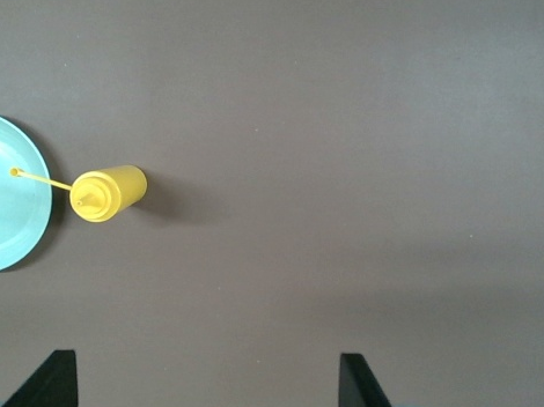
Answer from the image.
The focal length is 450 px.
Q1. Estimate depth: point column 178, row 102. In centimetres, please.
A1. 53.4 cm

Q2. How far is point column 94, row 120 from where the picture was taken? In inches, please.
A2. 20.8 in

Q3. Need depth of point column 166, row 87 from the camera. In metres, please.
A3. 0.531 m

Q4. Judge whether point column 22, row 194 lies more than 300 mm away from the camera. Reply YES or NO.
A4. YES

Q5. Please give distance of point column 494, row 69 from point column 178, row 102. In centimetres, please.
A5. 38.6 cm

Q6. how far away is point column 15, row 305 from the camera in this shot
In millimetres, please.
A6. 552 mm

